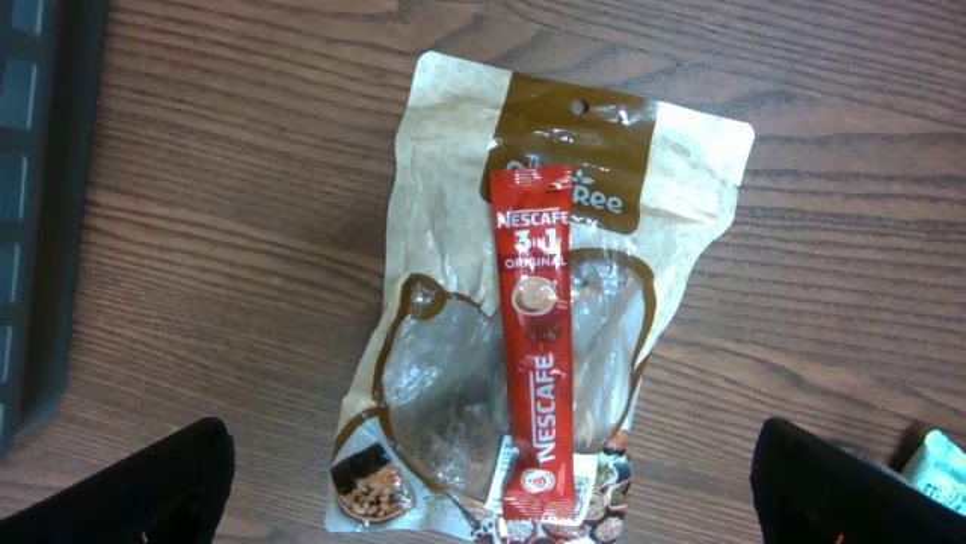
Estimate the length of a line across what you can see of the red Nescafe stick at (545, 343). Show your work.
Real size ≈ 2.7 cm
Edges: (506, 344), (571, 343)
Size in pixels = √((571 − 506)² + (344 − 343)²) = 65 px
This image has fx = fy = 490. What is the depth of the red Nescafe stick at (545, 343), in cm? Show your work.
Depth = focal length × real size / size in pixels = 490 × 2.7 / 65 = 20.4 cm
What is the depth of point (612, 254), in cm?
21.2
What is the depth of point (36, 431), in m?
0.266
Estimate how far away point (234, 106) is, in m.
0.233
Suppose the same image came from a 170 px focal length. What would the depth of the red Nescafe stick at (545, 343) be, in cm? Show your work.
Depth = focal length × real size / size in pixels = 170 × 2.7 / 65 = 7.1 cm
